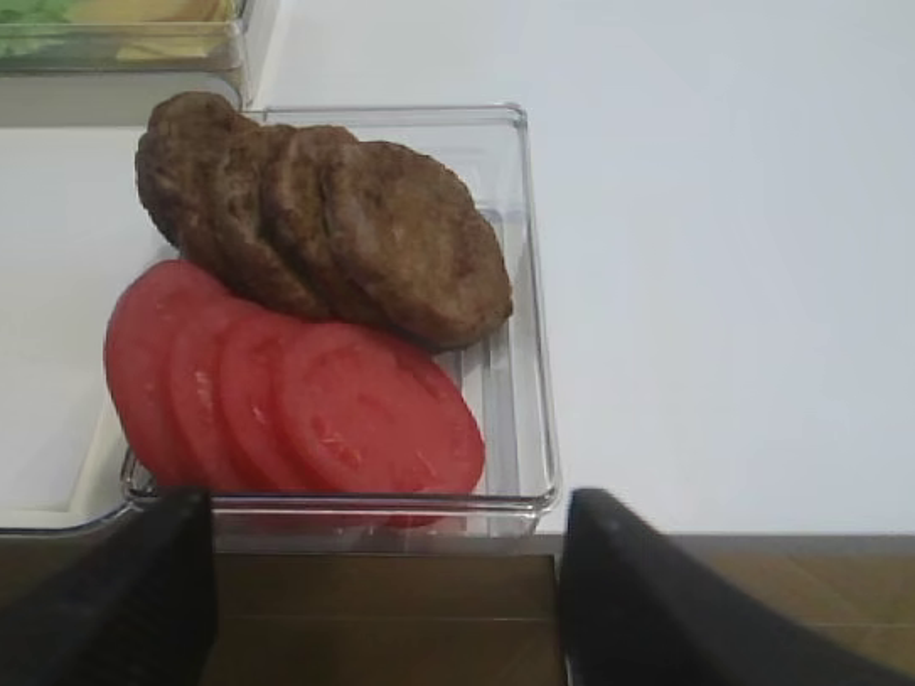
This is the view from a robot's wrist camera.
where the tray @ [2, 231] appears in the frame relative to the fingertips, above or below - above
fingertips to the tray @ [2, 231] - 33.6 cm
